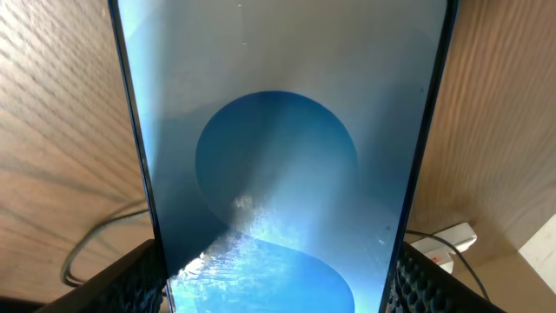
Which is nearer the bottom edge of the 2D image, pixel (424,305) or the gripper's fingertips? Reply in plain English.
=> Pixel (424,305) is closer to the bottom edge than the gripper's fingertips.
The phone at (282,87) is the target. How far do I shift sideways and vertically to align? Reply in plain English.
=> In its own frame, the gripper should go toward the phone by 2 mm right and 57 mm up.
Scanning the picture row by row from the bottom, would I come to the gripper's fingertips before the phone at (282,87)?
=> Yes.
